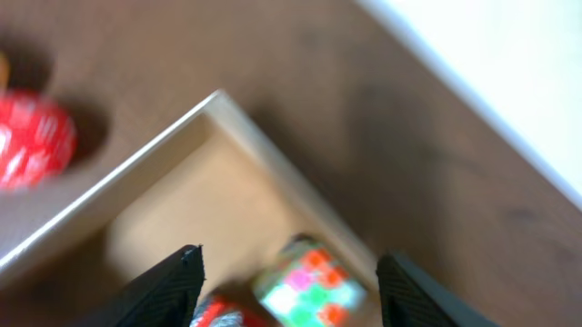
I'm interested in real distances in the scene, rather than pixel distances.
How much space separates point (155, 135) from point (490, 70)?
367mm

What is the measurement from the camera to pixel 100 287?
0.233 metres

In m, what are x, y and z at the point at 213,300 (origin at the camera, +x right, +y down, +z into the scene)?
(-0.064, 0.118, 0.251)

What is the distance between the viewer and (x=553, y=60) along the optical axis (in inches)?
11.28

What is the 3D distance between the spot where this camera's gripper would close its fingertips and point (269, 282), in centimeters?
15.3

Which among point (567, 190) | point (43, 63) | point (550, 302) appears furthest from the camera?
point (567, 190)

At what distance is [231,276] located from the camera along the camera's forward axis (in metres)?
0.259

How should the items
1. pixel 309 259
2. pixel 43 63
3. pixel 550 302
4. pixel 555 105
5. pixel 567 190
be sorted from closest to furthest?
pixel 309 259, pixel 43 63, pixel 555 105, pixel 550 302, pixel 567 190

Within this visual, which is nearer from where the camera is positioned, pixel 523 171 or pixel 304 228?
pixel 304 228

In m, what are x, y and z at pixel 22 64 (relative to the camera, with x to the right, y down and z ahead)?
(-0.222, -0.082, 0.244)

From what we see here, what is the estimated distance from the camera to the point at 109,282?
23.5 centimetres

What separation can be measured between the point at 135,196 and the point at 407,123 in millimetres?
291

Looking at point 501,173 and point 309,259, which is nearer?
point 309,259

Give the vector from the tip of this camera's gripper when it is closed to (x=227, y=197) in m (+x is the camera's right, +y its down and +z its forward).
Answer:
(-0.055, -0.003, 0.175)

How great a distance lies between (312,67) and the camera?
317 mm

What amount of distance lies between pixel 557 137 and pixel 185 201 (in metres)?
0.425

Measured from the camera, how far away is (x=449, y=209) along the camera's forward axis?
33.6 centimetres

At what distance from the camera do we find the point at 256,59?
0.989 feet

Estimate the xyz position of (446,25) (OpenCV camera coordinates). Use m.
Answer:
(0.177, -0.152, 0.326)

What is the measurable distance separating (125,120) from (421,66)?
0.331m

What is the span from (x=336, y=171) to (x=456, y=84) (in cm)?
20.4

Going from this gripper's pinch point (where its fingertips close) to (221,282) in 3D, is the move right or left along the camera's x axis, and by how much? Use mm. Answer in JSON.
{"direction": "left", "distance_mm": 58}

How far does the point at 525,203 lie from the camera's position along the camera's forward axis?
368 mm

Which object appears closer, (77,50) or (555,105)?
(77,50)

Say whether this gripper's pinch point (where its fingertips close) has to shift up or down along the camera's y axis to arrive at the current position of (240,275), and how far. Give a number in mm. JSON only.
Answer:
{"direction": "down", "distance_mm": 66}

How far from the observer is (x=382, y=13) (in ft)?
1.162

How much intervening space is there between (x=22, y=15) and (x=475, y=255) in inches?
19.91
